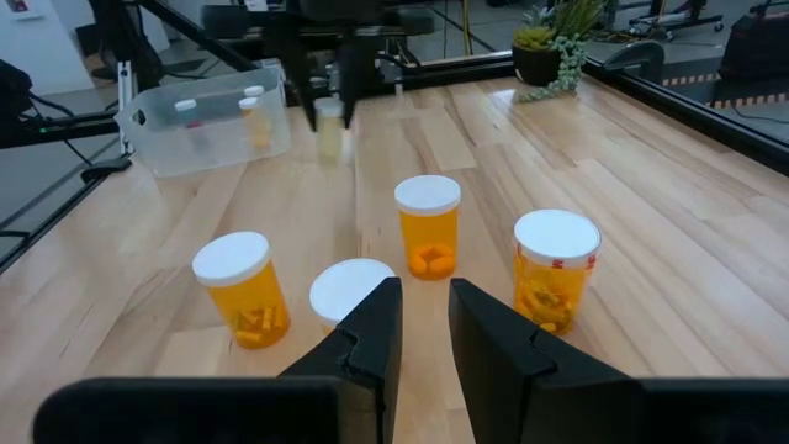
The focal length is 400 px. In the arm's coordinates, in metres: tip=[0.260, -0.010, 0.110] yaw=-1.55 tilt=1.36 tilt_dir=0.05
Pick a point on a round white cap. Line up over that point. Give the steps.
Round white cap: at (351, 278)
Spot straight below the gripper: below the picture
Gap right in the picture ≈ -0.037 m
Gap up in the picture ≈ 0.077 m
Picture right, in the arm's axes = (cos(yaw), sin(yaw)) = (cos(-1.55), sin(-1.55)) = (0.021, -1.000)
Picture up, in the arm's axes = (-sin(yaw), cos(yaw)) = (1.000, 0.021)
Move = gap right × picture right + gap up × picture up = -0.037 × (0.021, -1.000) + 0.077 × (1.000, 0.021) = (0.076, 0.039) m
Goal = tip + move = (0.260, -0.010) + (0.076, 0.039) = (0.336, 0.029) m
Length of the move = √(0.076² + 0.039²) = 0.085 m
Lined up already (within 0.02 m)? 0.085 ≥ 0.02, so no
